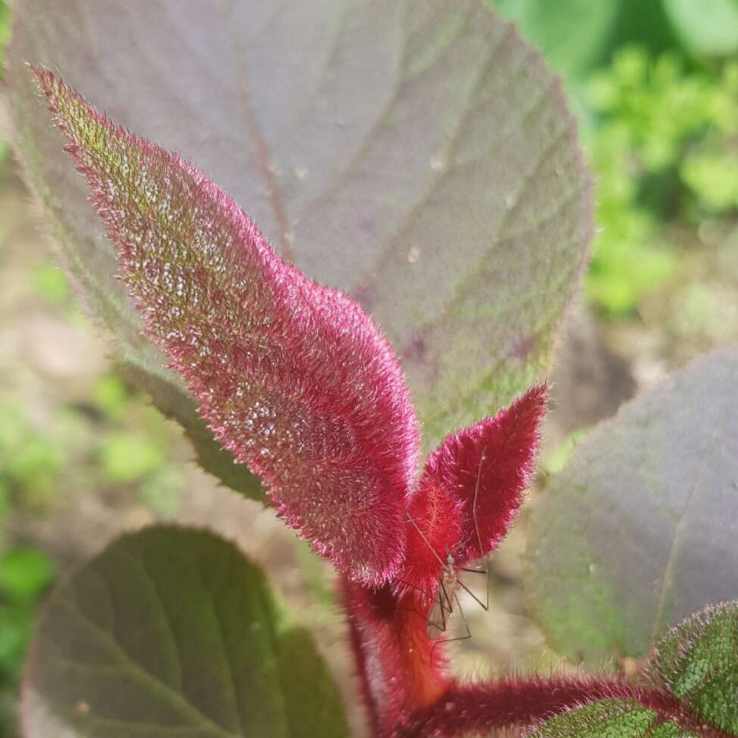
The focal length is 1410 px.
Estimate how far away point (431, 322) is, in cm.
19.3
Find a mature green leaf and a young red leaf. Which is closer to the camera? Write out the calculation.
Mature green leaf: at (319, 135), depth ≈ 20.6 cm
Young red leaf: at (258, 343), depth ≈ 14.7 cm
Compare the depths: 14.7 < 20.6
Answer: young red leaf
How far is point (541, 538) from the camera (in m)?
0.194
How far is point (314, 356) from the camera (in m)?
0.150
